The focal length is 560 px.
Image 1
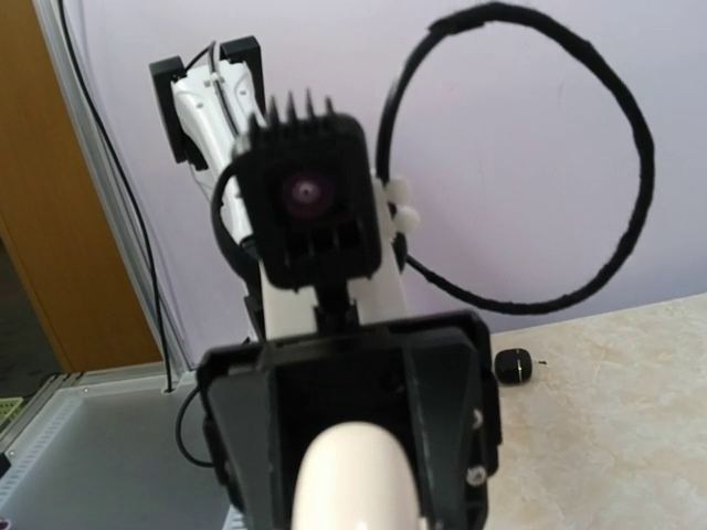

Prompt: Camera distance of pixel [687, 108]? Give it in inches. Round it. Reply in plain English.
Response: Approximately 26 in.

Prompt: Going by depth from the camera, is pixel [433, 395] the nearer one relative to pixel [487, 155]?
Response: Yes

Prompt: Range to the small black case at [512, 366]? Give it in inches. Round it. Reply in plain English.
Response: About 25 in from the camera.

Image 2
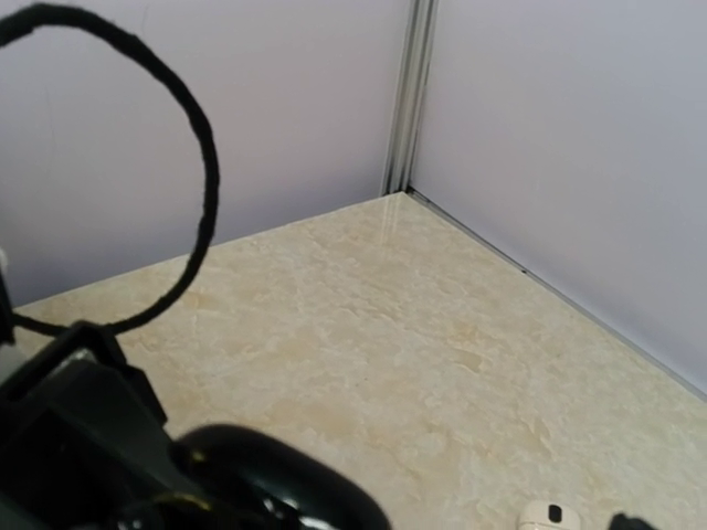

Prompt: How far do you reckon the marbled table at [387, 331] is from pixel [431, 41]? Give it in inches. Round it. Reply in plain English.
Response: I get 18 in.

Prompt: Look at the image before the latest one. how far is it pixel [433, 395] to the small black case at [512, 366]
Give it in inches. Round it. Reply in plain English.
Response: My estimate is 21 in.

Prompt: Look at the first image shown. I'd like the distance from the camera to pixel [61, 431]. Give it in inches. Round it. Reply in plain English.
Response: It's roughly 30 in from the lens.

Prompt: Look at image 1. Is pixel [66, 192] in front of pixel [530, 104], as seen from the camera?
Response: No

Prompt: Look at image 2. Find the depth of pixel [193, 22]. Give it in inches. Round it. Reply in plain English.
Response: About 24 in from the camera.

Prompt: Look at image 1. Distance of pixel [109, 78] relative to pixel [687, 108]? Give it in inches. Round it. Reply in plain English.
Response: That's roughly 30 in.

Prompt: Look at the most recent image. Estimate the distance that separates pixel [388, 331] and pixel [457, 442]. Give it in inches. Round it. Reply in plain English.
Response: 6 in

